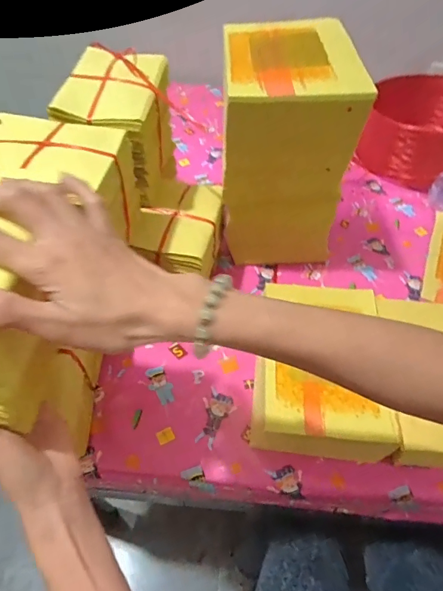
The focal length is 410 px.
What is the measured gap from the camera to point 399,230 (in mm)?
783

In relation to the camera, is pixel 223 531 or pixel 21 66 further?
pixel 21 66

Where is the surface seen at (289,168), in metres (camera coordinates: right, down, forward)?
(0.091, -0.169, 0.541)

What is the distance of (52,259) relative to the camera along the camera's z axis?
0.248 meters

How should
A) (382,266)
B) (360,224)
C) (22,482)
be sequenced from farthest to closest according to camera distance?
(360,224) → (382,266) → (22,482)

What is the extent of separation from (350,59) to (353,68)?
0.81 inches

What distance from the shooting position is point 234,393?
1.836 feet

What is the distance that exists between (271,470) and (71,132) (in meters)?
0.462

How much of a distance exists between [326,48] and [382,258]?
1.169 feet

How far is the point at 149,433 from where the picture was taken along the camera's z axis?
52.5cm

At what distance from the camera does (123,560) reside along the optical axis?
3.561ft

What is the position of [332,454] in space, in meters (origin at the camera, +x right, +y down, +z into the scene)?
(0.141, 0.203, 0.521)

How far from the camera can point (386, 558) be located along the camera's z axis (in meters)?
0.627

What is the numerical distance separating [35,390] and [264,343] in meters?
0.200

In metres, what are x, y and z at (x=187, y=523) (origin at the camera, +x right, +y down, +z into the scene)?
(-0.084, 0.566, 1.013)

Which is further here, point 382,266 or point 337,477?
point 382,266

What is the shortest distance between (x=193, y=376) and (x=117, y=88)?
0.398 m

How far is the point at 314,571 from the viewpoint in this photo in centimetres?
59.3

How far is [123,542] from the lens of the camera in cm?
111.2

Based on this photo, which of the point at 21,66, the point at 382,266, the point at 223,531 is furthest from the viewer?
the point at 21,66

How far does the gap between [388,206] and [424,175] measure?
101 mm

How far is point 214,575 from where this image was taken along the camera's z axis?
1.030m

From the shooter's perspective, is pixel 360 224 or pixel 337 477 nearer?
pixel 337 477
